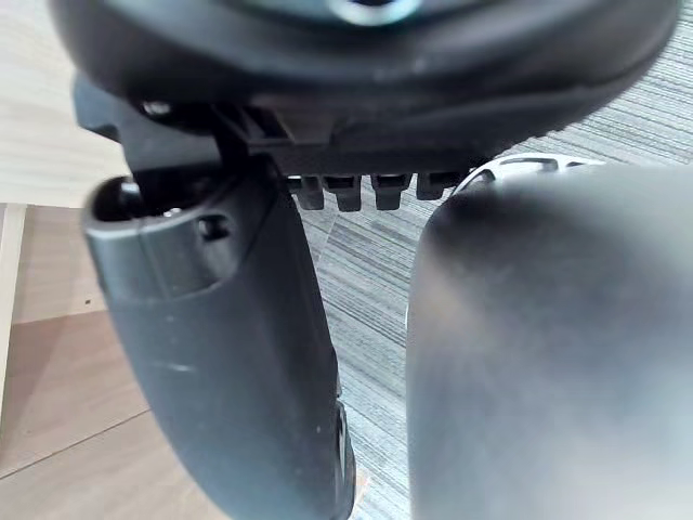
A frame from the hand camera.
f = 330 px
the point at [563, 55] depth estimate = 0.044 m
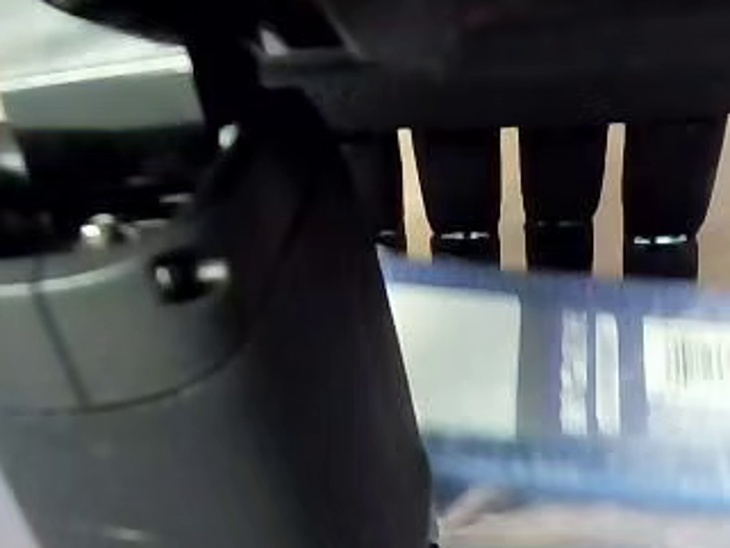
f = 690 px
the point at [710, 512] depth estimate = 0.087 m
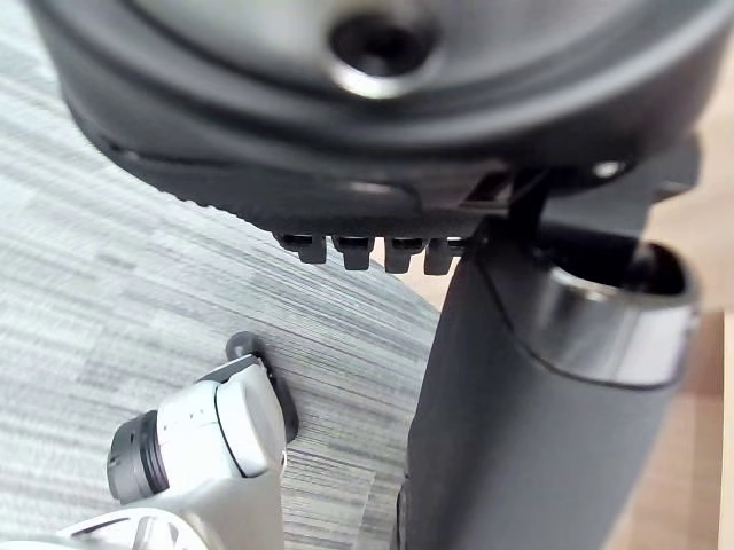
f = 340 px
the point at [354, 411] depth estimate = 0.619 m
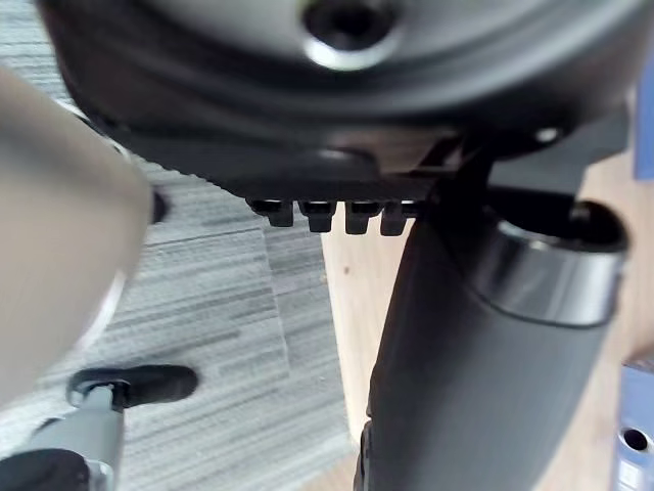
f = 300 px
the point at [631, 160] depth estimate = 0.229 m
